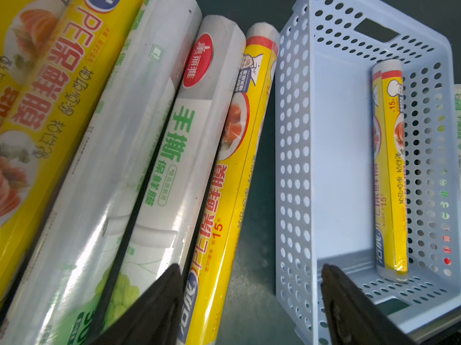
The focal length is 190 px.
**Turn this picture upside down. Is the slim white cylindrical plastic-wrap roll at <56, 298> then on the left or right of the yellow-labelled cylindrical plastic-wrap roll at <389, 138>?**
right

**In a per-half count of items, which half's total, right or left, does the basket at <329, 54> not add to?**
left

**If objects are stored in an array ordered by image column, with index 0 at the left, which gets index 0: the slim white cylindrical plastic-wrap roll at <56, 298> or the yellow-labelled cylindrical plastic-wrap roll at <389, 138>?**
the slim white cylindrical plastic-wrap roll

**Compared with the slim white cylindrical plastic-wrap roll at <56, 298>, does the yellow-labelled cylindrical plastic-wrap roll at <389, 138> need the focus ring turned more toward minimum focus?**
no

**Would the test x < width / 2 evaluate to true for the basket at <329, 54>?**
no

